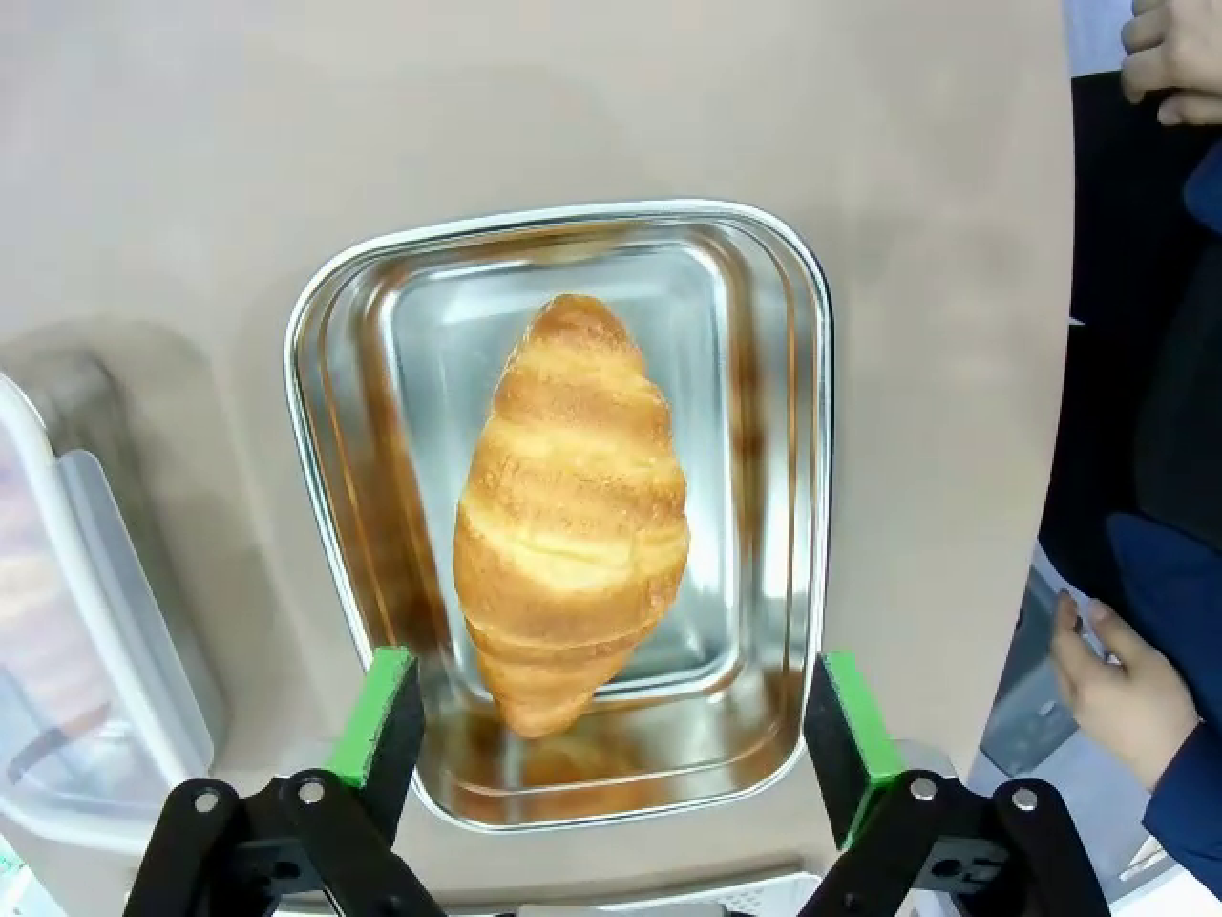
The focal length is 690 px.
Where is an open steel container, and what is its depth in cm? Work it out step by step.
Pixel: (776, 285)
Opposite edges: (323, 539), (829, 493)
Apparent size = √((829 - 323)² + (539 - 493)²) = 508 px
Real size ≈ 12.8 cm
Depth = focal length × real size / apparent size = 690 × 12.8 / 508 = 17.4 cm
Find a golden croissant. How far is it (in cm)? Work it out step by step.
Pixel: (568, 505)
Opposite edges: (455, 517), (684, 517)
Apparent size = 684 - 455 = 229 px
Real size ≈ 6.3 cm
Depth = focal length × real size / apparent size = 690 × 6.3 / 229 = 19.0 cm
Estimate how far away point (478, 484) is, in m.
0.18
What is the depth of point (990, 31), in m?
0.18
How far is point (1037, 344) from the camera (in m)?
0.22
